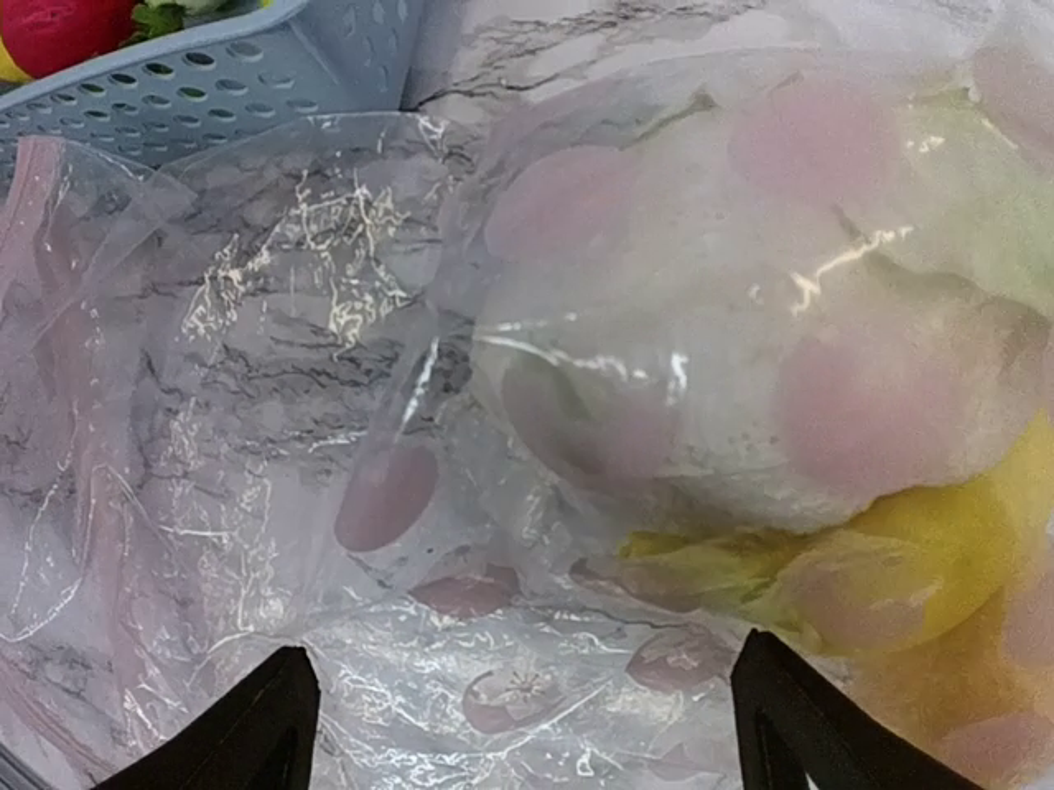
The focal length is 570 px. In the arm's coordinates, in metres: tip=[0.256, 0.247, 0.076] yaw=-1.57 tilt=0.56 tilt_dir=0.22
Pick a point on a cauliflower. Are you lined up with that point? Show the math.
Cauliflower: at (743, 362)
Spot straight below the gripper: (554, 584)
Error right in the picture ≈ 0.033 m
Error up in the picture ≈ 0.053 m
Picture right, in the arm's axes = (cos(yaw), sin(yaw)) = (cos(-1.57), sin(-1.57)) = (0.001, -1.000)
Picture up, in the arm's axes = (-sin(yaw), cos(yaw)) = (1.000, 0.001)
Move = error right * picture right + error up * picture up = 0.033 * (0.001, -1.000) + 0.053 * (1.000, 0.001) = (0.053, -0.033) m
Goal = tip + move = (0.256, 0.247) + (0.053, -0.033) = (0.309, 0.214) m
Distance to move = sqrt(0.053^2 + (-0.033)^2) = 0.062 m
Lined up (within 0.02 m)? 0.062 >= 0.02, so no
